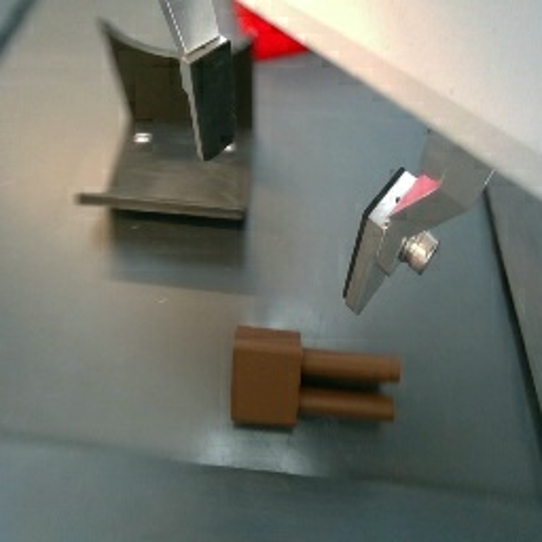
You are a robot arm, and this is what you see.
Of the spot at pixel column 104, row 369 and the spot at pixel column 331, row 240, which one is farther from the camera? -> Looks like the spot at pixel column 331, row 240.
i need the depth for the spot at pixel column 303, row 409 -> Somewhere near 20.2 centimeters.
Need depth of the spot at pixel column 500, row 183 from the camera. -> It's 27.6 centimeters away.
Say the depth of the spot at pixel column 51, row 87. -> 33.1 centimeters, roughly.
How far back from the lens is the spot at pixel column 83, row 367? -> Estimated at 22.5 centimeters.
please estimate depth for the spot at pixel column 382, row 337 -> 23.8 centimeters.
